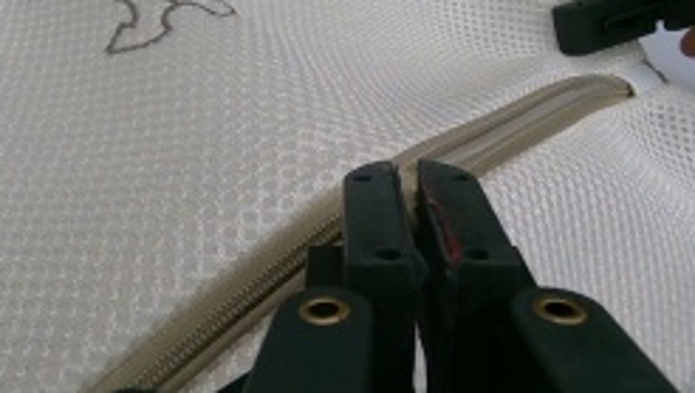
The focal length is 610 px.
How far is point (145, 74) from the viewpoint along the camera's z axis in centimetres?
22.6

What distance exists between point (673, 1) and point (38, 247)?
0.251m

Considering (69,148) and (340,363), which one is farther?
(69,148)

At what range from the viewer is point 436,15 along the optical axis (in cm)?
27.7

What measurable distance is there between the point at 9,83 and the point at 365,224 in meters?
0.188

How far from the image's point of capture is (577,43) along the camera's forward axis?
0.867 feet

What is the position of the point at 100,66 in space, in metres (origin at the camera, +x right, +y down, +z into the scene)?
(-0.094, -0.050, 0.230)

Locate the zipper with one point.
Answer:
(509, 134)

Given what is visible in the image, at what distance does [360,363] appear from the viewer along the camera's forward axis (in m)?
0.066

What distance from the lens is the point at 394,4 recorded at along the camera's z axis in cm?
27.9

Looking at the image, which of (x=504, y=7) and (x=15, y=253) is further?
(x=504, y=7)

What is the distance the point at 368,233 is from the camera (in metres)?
0.091

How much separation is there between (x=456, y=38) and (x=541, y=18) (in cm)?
4.0

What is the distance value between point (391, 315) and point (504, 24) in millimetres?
222

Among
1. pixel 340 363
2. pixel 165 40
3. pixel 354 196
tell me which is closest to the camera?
pixel 340 363

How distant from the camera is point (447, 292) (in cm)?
8.3

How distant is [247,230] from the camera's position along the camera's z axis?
160 millimetres

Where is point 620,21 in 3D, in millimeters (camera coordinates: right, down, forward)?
(115, -74, 257)
